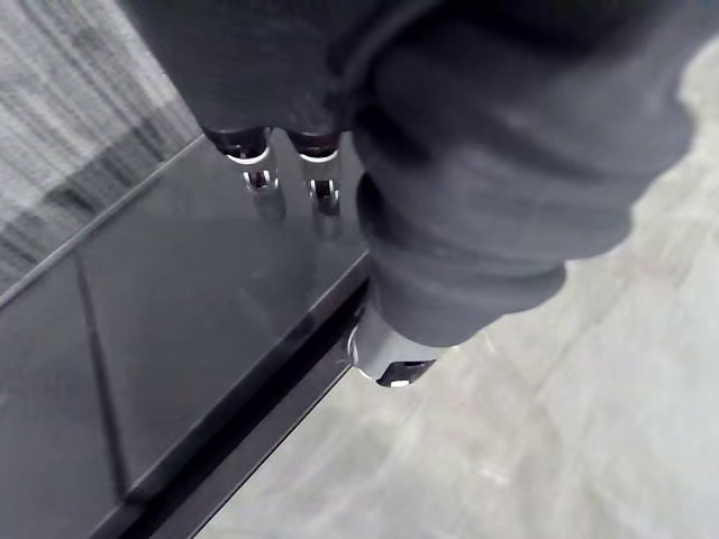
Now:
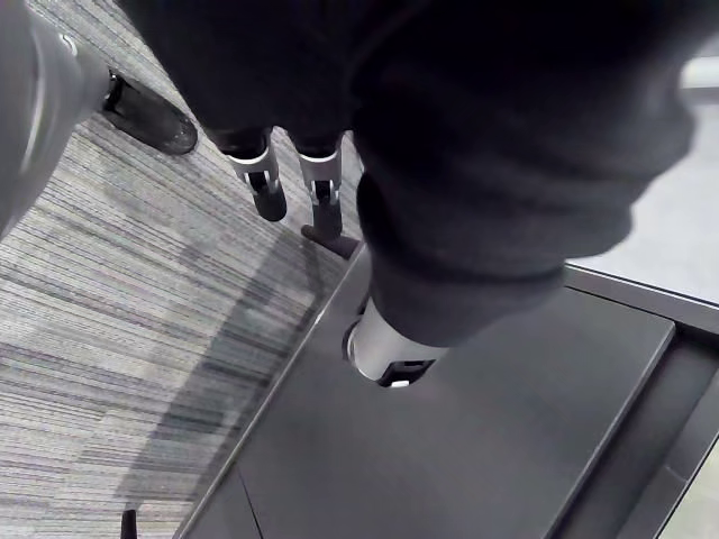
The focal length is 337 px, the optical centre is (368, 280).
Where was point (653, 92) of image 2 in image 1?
on the gripper
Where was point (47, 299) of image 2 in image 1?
out of view
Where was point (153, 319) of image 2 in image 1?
out of view
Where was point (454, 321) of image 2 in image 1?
on the gripper
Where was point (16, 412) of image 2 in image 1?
out of view
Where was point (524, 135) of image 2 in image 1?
on the gripper
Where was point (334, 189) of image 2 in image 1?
on the gripper
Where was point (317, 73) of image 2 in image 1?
on the gripper
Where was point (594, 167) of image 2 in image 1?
on the gripper
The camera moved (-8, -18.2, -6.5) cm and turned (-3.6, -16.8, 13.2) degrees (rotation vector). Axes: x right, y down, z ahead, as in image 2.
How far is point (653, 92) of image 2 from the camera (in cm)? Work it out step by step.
In image 1: it moves with the camera, so can't triangulate
Depth by eye ≈ 4.6 cm
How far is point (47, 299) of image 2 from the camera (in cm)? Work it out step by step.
In image 1: out of view, so can't triangulate
Depth by eye ≈ 48.7 cm
